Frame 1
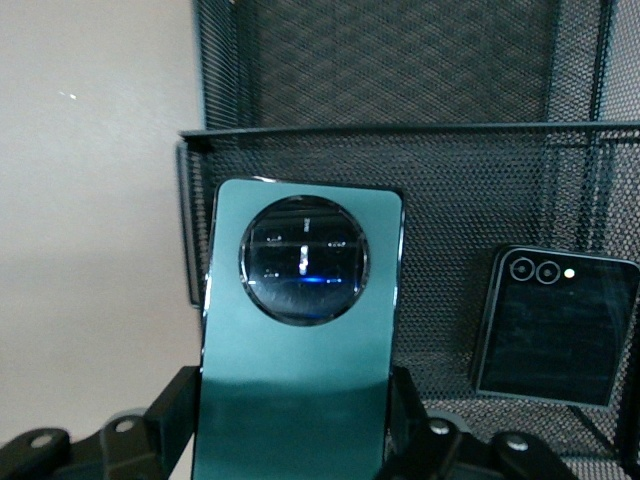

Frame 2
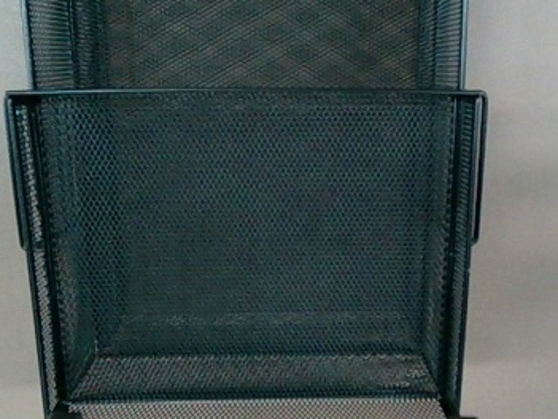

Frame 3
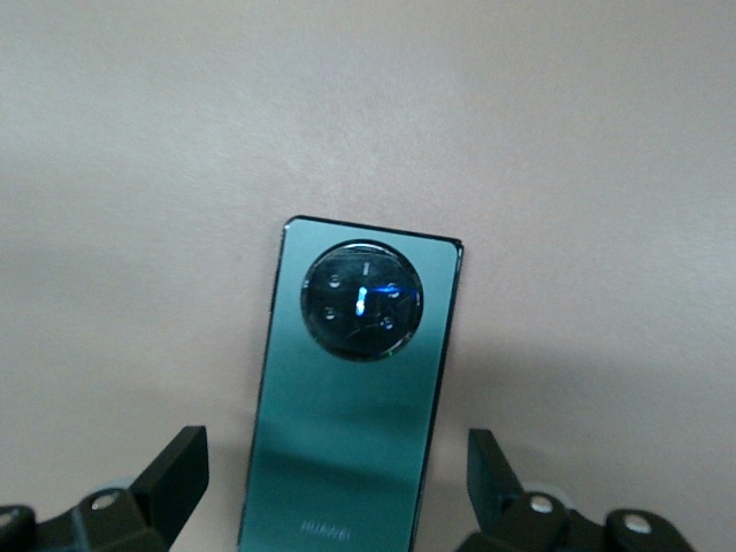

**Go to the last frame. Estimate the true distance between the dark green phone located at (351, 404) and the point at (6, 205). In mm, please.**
174mm

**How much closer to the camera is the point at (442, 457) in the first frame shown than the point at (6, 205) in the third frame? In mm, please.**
97mm

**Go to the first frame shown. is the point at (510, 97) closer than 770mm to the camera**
yes

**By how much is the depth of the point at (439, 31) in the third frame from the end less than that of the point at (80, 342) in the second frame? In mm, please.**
107mm

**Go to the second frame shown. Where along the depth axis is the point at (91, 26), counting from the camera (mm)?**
446mm

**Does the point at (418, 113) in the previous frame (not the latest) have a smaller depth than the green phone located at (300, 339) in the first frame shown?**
no

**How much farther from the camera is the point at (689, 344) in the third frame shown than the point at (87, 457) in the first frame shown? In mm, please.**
77mm

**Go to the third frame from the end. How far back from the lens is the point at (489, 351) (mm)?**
205mm

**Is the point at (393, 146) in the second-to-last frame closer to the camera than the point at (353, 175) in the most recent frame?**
no

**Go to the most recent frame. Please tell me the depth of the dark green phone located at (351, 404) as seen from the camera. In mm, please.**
173mm

